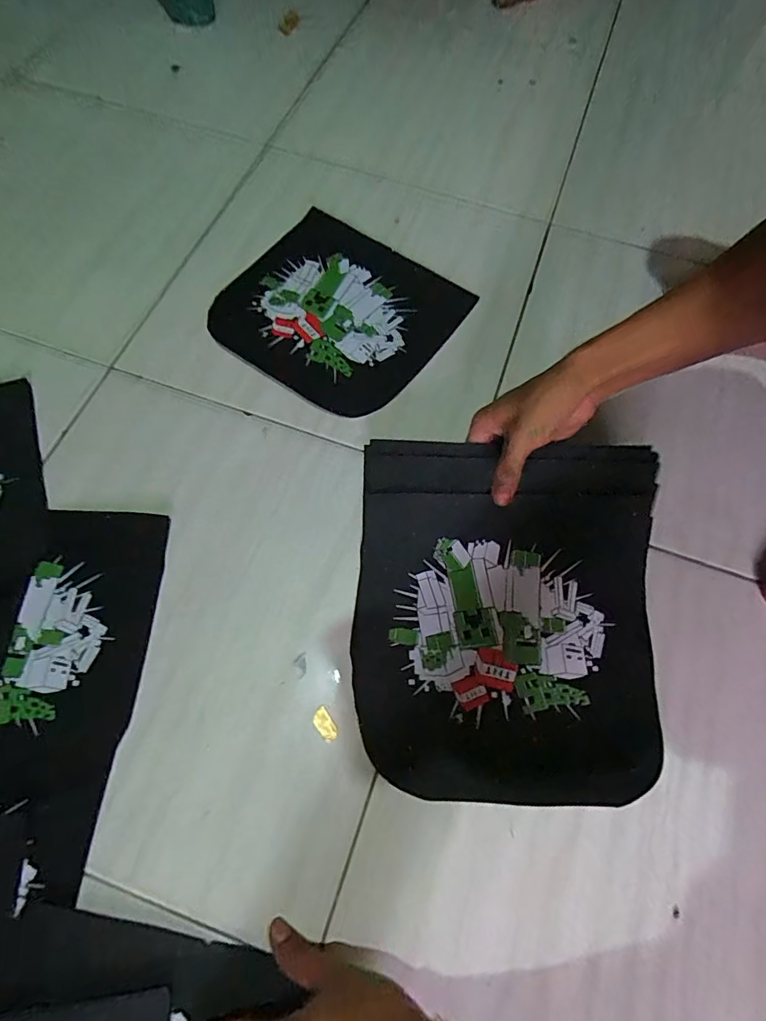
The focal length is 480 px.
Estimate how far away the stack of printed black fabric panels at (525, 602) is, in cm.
39.9
